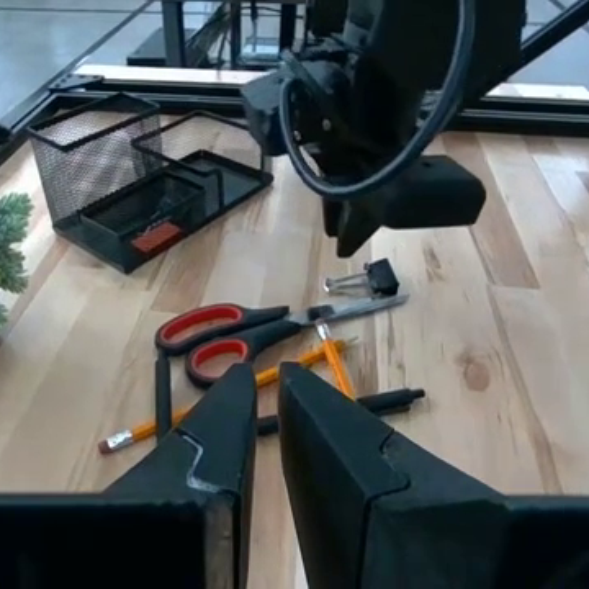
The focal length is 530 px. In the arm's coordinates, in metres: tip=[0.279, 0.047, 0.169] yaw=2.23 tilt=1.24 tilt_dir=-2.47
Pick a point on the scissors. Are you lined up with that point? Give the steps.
Scissors: pixel (221, 329)
Going straight down, the gripper lands: below the picture
Offset right in the picture ~ -0.020 m
Offset up in the picture ~ 0.209 m
Picture right, in the arm's axes = (cos(yaw), sin(yaw)) = (cos(2.23), sin(2.23)) = (-0.612, 0.790)
Picture up, in the arm's axes = (-sin(yaw), cos(yaw)) = (-0.790, -0.612)
Move = offset right * picture right + offset up * picture up = -0.020 * (-0.612, 0.790) + 0.209 * (-0.790, -0.612) = (-0.153, -0.144) m
New position = tip + move = (0.279, 0.047) + (-0.153, -0.144) = (0.126, -0.097) m
Length of the move = sqrt((-0.153)**2 + (-0.144)**2) = 0.210 m
Lined up (within 0.02 m)? 0.210 >= 0.02, so no
